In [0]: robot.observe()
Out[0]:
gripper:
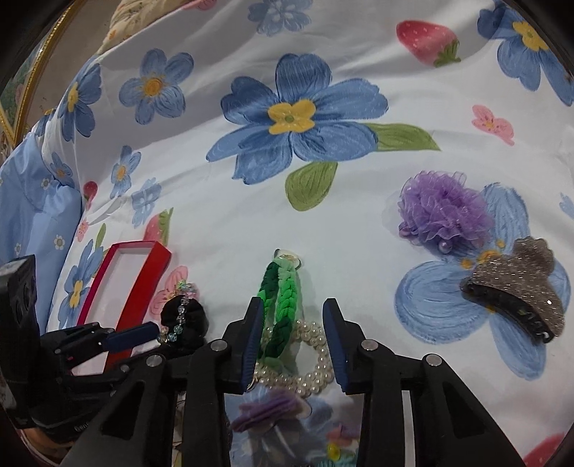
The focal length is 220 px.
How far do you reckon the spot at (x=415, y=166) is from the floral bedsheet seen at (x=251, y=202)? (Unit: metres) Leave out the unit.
0.178

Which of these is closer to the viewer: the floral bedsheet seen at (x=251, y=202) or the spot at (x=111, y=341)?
spot at (x=111, y=341)

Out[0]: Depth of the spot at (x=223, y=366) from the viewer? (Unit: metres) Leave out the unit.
0.069

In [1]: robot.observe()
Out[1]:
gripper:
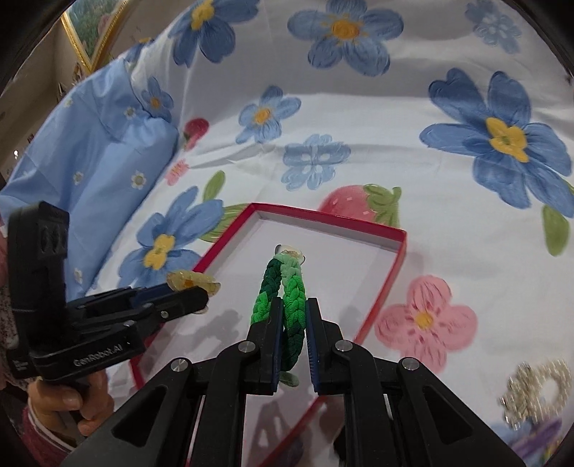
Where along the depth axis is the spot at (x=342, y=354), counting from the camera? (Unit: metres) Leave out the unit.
0.075

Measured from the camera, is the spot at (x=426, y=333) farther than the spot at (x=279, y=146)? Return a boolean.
False

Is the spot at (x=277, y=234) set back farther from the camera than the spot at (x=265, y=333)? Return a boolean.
True

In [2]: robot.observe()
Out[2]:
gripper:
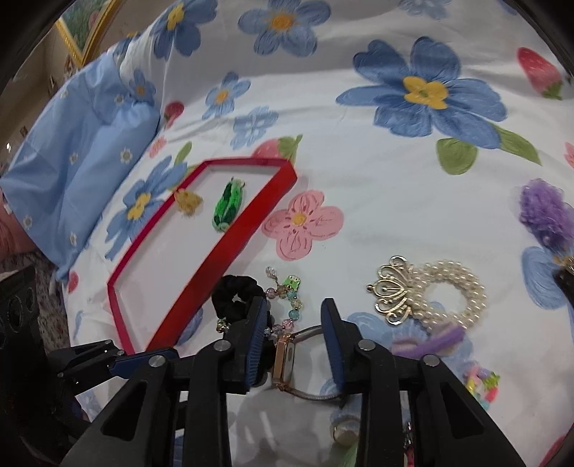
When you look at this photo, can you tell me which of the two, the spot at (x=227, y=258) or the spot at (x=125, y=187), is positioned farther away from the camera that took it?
spot at (x=125, y=187)

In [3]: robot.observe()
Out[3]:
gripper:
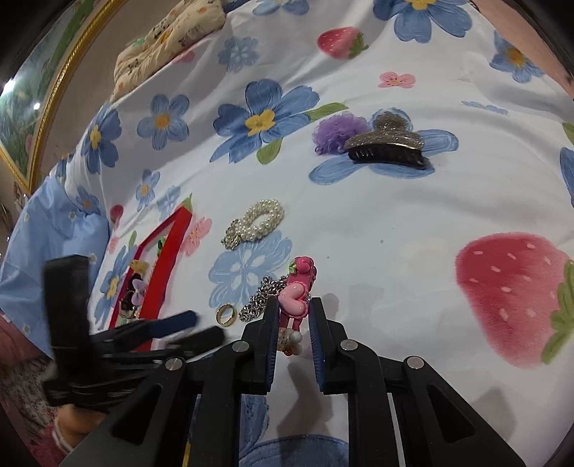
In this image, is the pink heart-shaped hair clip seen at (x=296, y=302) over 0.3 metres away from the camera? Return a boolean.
False

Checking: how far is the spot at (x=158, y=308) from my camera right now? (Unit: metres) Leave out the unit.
0.274

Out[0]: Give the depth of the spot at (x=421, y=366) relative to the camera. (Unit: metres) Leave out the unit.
0.064

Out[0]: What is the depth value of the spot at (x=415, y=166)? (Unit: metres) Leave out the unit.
0.189

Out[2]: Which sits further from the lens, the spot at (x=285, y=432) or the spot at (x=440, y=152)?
spot at (x=440, y=152)

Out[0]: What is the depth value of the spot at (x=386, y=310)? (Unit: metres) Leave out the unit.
0.131

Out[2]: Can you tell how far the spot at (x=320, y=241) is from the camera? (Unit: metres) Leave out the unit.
0.197

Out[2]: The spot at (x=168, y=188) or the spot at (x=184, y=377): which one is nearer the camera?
spot at (x=184, y=377)

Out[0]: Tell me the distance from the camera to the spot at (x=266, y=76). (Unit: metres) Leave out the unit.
0.292

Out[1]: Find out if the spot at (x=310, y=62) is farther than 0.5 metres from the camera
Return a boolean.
False

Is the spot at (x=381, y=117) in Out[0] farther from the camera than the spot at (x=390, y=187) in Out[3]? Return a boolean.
True

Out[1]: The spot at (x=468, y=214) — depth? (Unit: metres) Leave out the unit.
0.165

